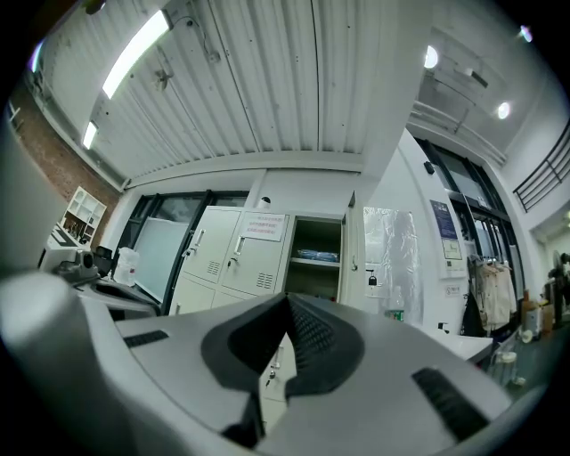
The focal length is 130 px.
Q1. How far off is the point at column 308, row 274 from whoever took this picture? [meters]
A1. 0.93 meters or so.

Q2. Check if the point at column 187, row 166 is closer to camera than the point at column 359, row 170.
A2. nope

Q3. Is the point at column 355, row 168 nearer than 0.7 meters to the camera or not?
A3. nope

Q4. Who's closer to the camera, the point at column 199, row 299 or the point at column 193, row 183?
A4. The point at column 199, row 299 is the nearer one.

Q5. Could you tell me how far apart the point at column 241, row 317 and the point at column 193, row 183 really are? [meters]
A5. Just about 2.53 meters.

Q6. what is distance of the point at column 241, row 317 to the camera
[meters]
A6. I'd say 0.06 meters.

Q7. Measure the point at column 199, row 299 to the point at column 187, row 166, straight line. [meters]
A7. It's about 2.22 meters.

